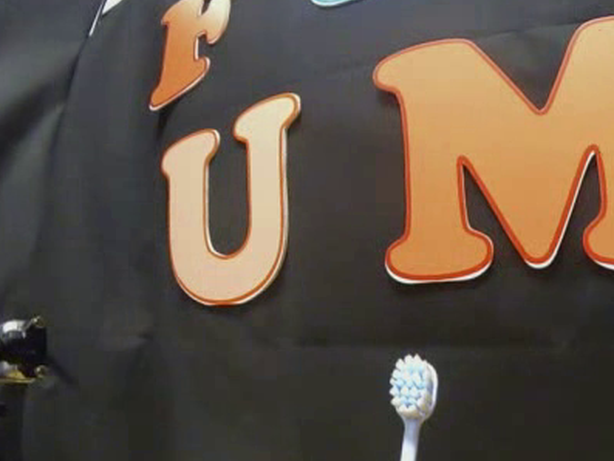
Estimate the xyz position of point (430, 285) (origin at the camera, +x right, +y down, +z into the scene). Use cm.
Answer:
(13.0, 6.5, 50.7)

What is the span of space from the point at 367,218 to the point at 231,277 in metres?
0.22

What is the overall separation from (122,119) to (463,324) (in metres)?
0.72

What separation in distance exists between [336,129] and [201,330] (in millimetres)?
356

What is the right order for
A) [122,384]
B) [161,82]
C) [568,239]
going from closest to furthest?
1. [568,239]
2. [122,384]
3. [161,82]

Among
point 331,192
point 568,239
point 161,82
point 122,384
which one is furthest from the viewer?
point 161,82

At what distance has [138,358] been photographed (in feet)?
2.32

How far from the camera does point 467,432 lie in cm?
46.3

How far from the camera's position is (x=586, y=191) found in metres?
0.42

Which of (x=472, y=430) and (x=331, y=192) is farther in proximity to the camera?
(x=331, y=192)

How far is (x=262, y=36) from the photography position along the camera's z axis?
28.75 inches

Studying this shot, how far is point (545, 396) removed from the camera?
42.2 cm

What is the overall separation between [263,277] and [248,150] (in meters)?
0.20

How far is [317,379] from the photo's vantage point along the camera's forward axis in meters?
0.57

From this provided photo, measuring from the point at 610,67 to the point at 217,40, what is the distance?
0.62 meters

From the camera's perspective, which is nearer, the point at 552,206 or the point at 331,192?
the point at 552,206

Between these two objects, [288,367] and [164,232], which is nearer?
[288,367]

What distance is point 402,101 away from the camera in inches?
21.68

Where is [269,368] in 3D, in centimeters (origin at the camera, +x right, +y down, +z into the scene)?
(-5.1, 19.9, 61.2)

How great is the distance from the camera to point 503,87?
0.48m

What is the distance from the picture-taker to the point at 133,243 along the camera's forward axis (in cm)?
77.1

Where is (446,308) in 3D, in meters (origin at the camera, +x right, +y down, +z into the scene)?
(0.145, 0.091, 0.495)

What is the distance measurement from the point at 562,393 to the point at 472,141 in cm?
30.8
